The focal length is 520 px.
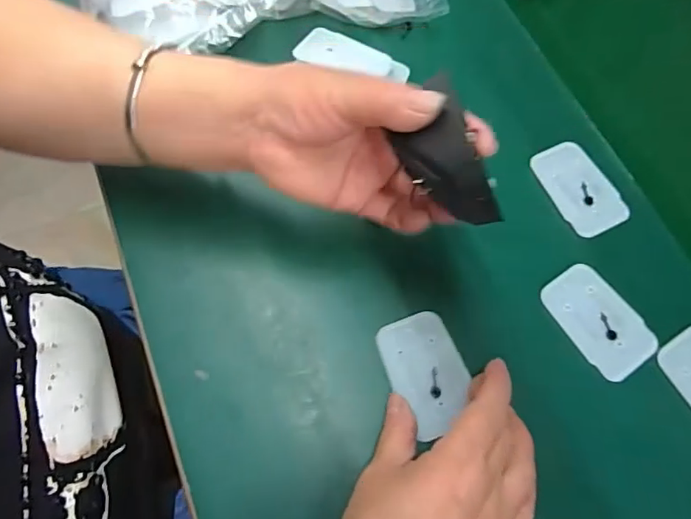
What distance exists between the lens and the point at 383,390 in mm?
315

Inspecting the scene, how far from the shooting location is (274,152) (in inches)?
10.29

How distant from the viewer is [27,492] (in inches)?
9.01

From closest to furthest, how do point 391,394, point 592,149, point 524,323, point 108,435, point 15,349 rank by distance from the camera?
point 15,349
point 108,435
point 391,394
point 524,323
point 592,149

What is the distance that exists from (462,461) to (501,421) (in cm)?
3.8

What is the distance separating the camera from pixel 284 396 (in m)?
0.32

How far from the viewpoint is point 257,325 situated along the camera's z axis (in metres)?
0.33

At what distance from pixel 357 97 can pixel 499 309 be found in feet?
0.61

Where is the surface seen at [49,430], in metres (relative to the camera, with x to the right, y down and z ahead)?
(-0.132, 0.076, 0.238)

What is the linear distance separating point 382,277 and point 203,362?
0.413ft

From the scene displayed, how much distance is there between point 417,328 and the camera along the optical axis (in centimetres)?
33.0

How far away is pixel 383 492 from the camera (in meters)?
0.25

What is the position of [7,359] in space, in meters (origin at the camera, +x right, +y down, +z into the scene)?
(-0.144, 0.042, 0.226)

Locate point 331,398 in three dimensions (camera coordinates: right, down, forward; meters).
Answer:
(-0.008, 0.082, 0.314)

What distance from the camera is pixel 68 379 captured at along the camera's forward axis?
0.818 ft

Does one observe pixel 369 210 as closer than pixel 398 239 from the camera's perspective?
Yes

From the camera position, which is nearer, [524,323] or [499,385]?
[499,385]

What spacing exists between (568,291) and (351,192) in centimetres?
16.5

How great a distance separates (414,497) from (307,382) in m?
0.10

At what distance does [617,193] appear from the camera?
0.36m

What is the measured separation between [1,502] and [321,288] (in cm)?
19.7

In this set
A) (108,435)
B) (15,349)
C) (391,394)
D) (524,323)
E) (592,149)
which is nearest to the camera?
(15,349)
